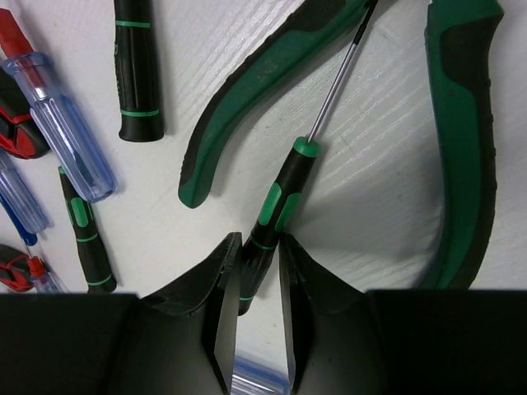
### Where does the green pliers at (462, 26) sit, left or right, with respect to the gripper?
right

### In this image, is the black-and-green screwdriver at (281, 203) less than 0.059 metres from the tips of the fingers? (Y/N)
Y

